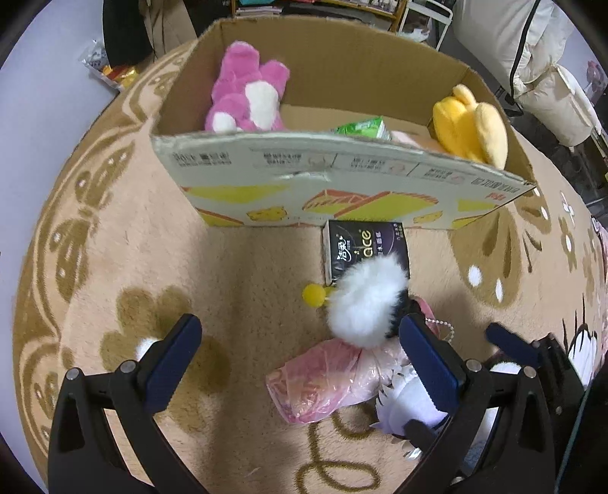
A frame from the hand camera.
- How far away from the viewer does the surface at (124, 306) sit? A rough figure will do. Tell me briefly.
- It's roughly 15 centimeters from the lens.
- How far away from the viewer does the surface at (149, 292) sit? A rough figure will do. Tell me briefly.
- It's roughly 16 centimeters from the lens.
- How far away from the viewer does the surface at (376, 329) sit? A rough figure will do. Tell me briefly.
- It's roughly 13 centimeters from the lens.
